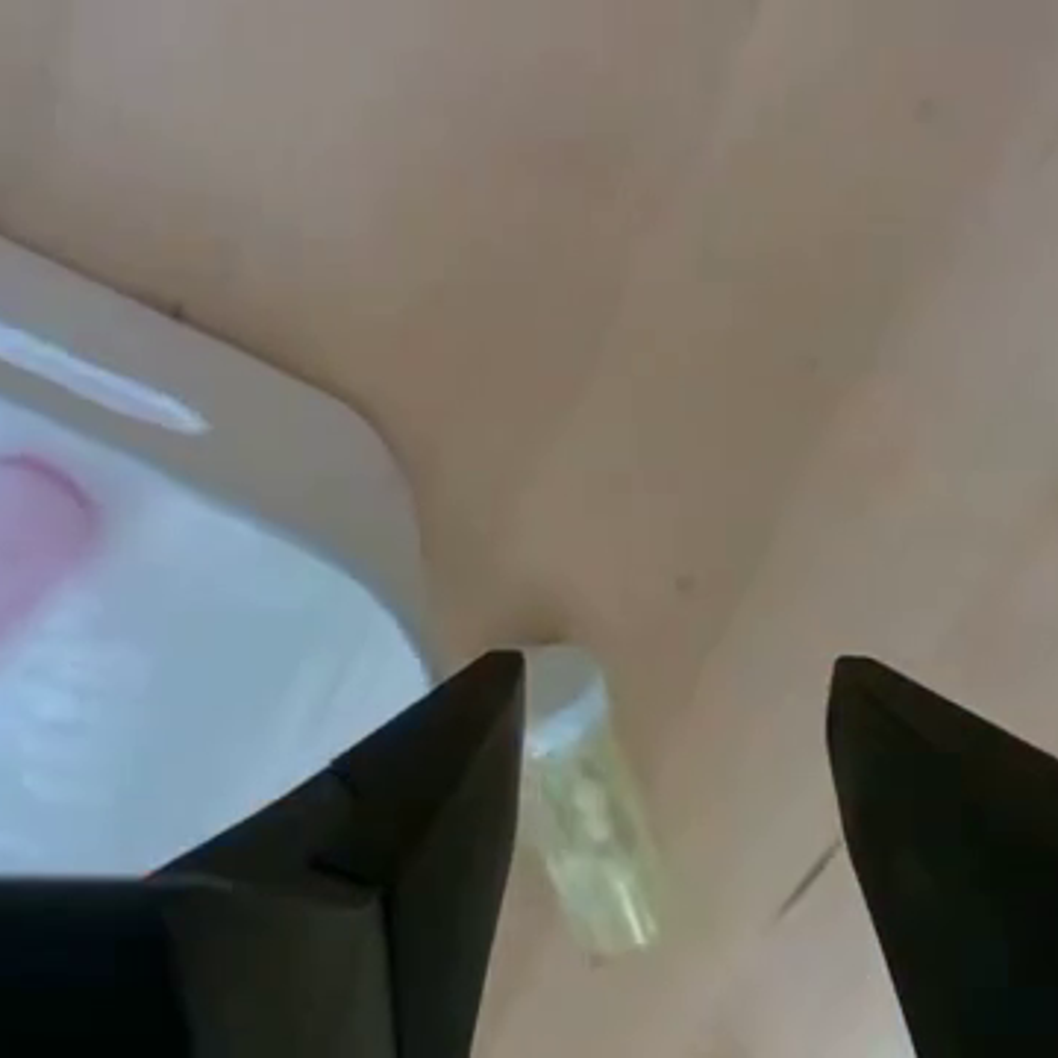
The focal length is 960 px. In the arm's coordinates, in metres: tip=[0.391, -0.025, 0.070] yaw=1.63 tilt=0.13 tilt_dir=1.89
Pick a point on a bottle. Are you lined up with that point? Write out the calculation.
Bottle: at (580, 806)
Spot straight below the gripper: (598, 520)
Gap right in the image: about -0.004 m
Gap up in the image: about -0.064 m
Image right, in the arm's axes = (cos(yaw), sin(yaw)) = (cos(1.63), sin(1.63)) = (-0.059, 0.998)
Image up, in the arm's axes = (-sin(yaw), cos(yaw)) = (-0.998, -0.059)
Move = gap right * image right + gap up * image up = -0.004 * (-0.059, 0.998) + (-0.064) * (-0.998, -0.059) = (0.064, 0.000) m
Target = tip + move = (0.391, -0.025) + (0.064, 0.000) = (0.455, -0.025) m
Length of the move = sqrt(0.064^2 + 0.000^2) = 0.064 m
Lined up (within 0.02 m)? 0.064 >= 0.02, so no
